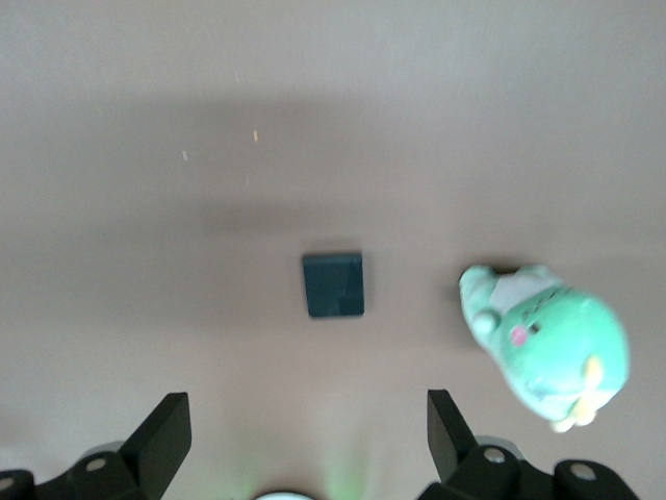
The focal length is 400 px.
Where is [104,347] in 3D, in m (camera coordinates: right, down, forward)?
(-0.317, 0.131, 0.548)

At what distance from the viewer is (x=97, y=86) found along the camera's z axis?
41.3 centimetres

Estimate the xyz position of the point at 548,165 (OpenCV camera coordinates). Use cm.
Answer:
(23.1, -9.4, 43.2)

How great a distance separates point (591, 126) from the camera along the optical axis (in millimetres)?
415

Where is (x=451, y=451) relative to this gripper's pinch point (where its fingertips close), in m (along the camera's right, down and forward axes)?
(0.045, -0.001, -0.047)

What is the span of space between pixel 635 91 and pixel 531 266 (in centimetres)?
20.6

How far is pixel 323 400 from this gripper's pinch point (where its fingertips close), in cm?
44.1

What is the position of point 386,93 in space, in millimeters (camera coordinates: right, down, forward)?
(52, -161, 408)

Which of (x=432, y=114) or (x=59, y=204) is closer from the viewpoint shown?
(x=432, y=114)

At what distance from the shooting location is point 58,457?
641mm

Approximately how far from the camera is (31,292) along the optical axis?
516 mm

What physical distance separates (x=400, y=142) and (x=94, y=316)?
0.448 metres

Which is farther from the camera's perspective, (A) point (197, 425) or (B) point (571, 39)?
(A) point (197, 425)

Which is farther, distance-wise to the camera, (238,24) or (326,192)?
(326,192)

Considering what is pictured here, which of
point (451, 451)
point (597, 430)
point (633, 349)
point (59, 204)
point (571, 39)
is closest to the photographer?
point (451, 451)

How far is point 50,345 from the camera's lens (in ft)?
1.805

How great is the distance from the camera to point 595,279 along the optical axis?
1.595 ft

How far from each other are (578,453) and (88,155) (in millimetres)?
782

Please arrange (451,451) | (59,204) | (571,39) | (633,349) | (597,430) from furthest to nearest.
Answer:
(597,430)
(633,349)
(59,204)
(571,39)
(451,451)

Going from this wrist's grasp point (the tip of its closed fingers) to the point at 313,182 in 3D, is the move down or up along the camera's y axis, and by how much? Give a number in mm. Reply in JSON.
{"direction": "up", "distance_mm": 136}

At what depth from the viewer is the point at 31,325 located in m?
0.537

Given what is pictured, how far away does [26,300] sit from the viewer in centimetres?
52.1

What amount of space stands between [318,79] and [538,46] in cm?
21.6

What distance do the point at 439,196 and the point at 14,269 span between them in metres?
0.531

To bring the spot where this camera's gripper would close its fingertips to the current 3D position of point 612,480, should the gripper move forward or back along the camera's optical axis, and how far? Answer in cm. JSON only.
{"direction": "back", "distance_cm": 7.1}

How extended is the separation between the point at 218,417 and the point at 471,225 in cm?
45.1

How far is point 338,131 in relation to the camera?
16.73 inches
